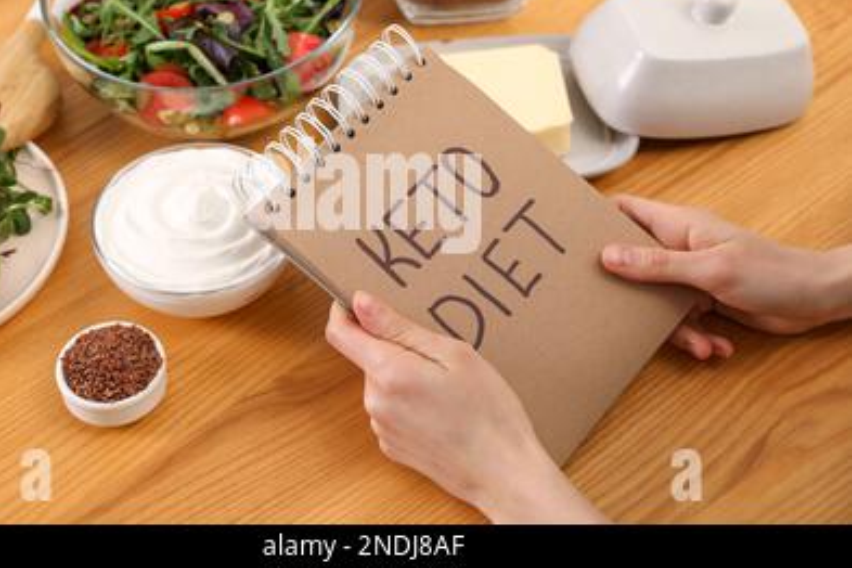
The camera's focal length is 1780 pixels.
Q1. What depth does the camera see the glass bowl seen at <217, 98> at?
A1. ~109.6 cm

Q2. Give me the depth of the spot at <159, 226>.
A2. ~103.5 cm

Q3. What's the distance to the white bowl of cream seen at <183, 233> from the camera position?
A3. ~103.0 cm

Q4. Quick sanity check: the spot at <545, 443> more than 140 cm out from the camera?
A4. no

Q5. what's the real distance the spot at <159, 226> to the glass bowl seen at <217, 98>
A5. ~10.4 cm

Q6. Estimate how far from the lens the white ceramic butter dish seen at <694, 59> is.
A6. ~112.0 cm

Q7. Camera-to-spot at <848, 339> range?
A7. ~104.1 cm

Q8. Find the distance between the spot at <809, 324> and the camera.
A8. ~103.6 cm

